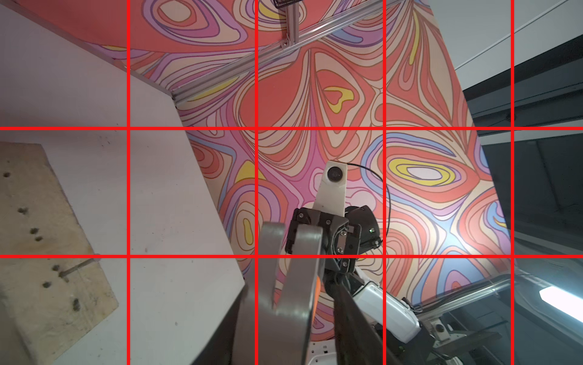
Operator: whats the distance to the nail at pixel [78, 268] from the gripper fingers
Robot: That's about 27.5 cm.
